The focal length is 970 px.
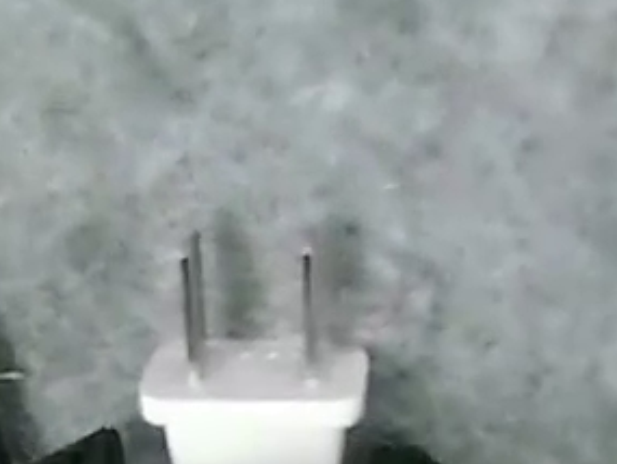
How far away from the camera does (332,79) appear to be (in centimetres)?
9.9

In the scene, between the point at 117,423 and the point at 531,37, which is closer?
the point at 531,37

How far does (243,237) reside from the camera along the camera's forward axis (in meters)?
0.107

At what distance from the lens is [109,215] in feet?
0.350

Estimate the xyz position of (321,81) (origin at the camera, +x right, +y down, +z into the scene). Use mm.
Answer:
(1, -15, 99)

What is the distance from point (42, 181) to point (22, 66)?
0.041 feet

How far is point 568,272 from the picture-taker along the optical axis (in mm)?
106

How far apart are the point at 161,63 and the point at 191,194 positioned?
0.047 ft

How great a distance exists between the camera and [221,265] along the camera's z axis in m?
0.108

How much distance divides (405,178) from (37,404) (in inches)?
2.11

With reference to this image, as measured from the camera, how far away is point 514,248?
0.105 m

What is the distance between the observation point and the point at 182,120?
10.2cm

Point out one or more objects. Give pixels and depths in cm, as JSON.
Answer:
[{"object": "white two-prong plug", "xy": [254, 423], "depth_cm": 10.4}]

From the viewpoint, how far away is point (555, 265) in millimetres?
106

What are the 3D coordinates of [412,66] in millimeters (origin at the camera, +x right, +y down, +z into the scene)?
(10, -16, 98)

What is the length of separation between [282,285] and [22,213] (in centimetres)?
3.0

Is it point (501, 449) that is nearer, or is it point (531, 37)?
point (531, 37)
